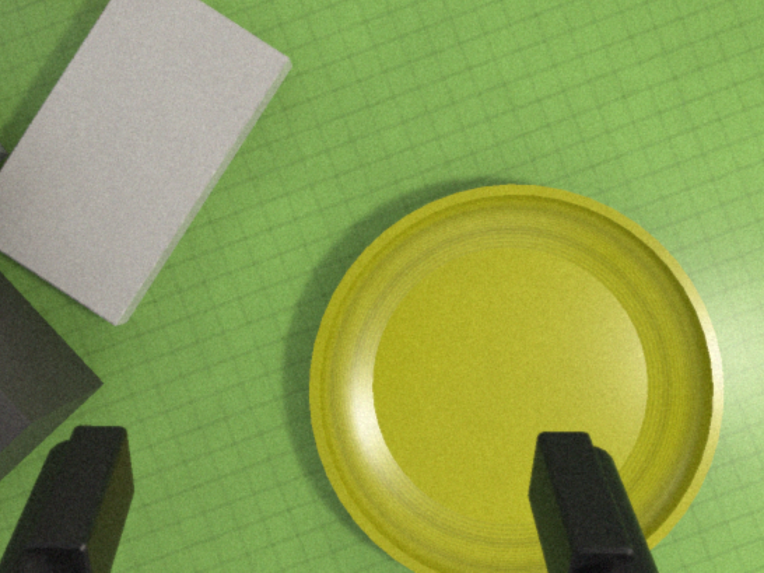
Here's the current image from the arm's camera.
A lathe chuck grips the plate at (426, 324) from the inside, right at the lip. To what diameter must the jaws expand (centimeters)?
16
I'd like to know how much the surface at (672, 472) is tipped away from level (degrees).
33
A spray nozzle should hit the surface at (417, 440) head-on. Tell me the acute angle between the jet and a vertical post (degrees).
0
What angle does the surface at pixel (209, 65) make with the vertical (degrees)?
90
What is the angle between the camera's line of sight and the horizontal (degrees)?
87
